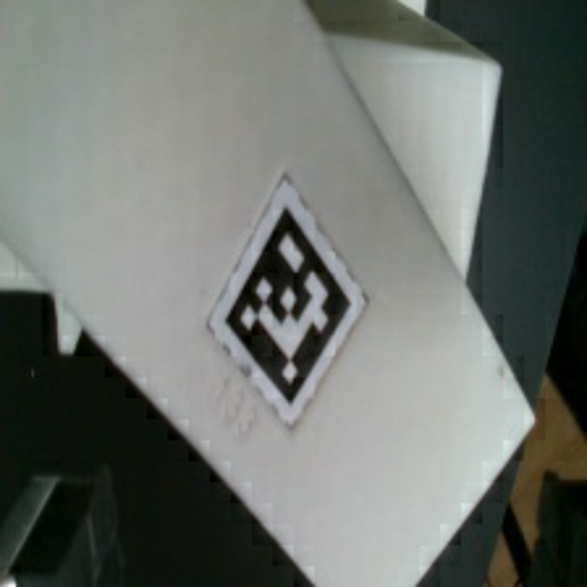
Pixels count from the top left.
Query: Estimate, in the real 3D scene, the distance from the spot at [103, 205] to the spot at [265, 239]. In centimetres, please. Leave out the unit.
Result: 3.0
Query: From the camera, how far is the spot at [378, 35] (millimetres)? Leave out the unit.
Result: 112
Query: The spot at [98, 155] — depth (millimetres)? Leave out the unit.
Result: 73
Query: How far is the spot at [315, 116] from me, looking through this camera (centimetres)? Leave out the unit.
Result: 7.7
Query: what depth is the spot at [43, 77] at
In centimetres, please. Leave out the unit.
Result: 6.9
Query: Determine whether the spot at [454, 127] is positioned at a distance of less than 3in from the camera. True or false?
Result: false
